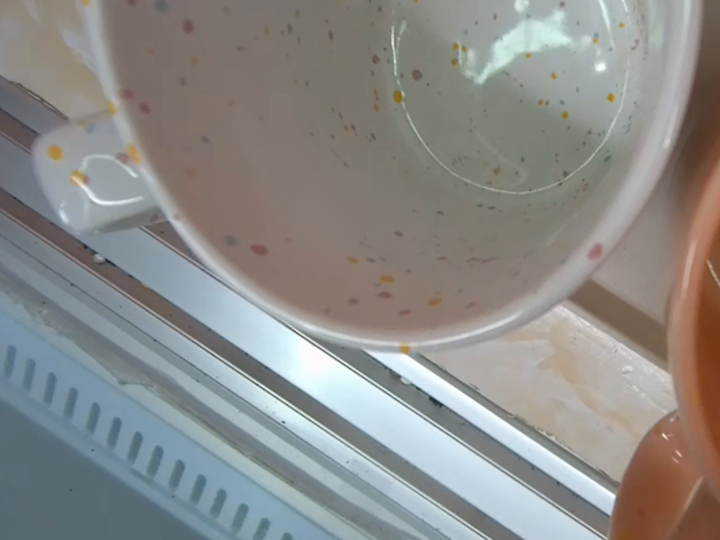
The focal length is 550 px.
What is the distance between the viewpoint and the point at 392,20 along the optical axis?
162 mm

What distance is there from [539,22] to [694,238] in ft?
0.327

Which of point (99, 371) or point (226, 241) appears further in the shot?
point (99, 371)

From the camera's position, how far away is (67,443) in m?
0.302

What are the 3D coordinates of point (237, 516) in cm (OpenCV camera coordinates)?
(-4.9, 10.1, 26.8)

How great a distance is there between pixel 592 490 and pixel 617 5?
15.1cm

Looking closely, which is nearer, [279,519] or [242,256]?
[242,256]

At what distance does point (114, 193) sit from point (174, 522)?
0.683 ft

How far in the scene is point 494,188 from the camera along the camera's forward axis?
16.6 centimetres

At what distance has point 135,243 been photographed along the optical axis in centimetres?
25.2

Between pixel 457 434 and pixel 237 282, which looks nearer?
pixel 237 282

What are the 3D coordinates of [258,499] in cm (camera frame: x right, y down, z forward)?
(-3.9, 9.1, 25.9)

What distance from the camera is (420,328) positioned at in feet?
0.290

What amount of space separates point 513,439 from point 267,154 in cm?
13.1

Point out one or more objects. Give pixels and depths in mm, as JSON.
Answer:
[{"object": "metal rail", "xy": [253, 352], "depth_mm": 241}, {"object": "white speckled cup", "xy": [389, 61], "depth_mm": 166}]

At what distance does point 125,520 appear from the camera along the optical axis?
0.983 ft

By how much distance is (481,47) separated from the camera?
15.4cm

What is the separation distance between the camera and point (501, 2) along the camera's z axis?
0.148 m
